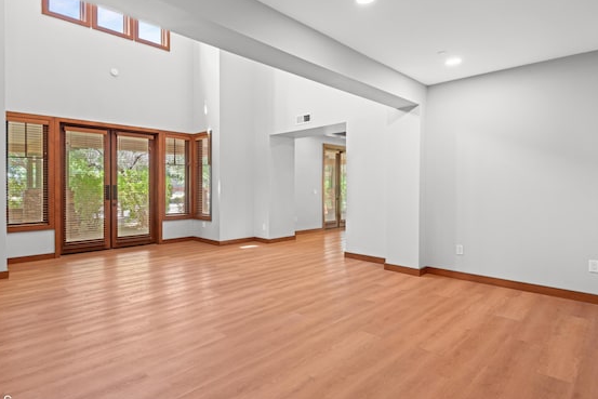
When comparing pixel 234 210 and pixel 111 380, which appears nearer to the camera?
pixel 111 380

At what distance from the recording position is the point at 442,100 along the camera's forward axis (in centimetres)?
493

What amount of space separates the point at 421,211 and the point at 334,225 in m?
5.25

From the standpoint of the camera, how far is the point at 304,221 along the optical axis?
9.16 meters

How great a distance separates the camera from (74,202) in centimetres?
607

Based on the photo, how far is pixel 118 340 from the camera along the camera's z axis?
2.74m

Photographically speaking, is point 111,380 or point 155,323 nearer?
point 111,380

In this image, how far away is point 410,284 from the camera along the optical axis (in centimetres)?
449

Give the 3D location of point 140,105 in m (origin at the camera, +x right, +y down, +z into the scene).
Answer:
(-3.30, -1.95, 6.86)

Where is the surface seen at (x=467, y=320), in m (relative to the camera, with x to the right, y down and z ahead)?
(1.58, 1.14, 3.35)

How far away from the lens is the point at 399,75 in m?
4.46

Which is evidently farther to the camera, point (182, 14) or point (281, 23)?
point (281, 23)

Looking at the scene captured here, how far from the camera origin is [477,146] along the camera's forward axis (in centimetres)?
462

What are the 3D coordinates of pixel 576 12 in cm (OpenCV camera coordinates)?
(232, -157, 296)

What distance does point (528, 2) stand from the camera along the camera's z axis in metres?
2.78

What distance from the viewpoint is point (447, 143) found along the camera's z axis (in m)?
4.90

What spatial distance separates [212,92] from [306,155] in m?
3.06

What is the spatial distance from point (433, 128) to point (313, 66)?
2522 mm

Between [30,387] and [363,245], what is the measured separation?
4.70 metres

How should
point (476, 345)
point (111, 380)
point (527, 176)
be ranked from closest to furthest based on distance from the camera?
point (111, 380) → point (476, 345) → point (527, 176)

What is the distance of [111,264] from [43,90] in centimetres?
323

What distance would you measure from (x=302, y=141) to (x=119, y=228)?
15.9 feet

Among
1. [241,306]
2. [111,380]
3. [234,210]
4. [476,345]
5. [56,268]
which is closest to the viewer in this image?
[111,380]
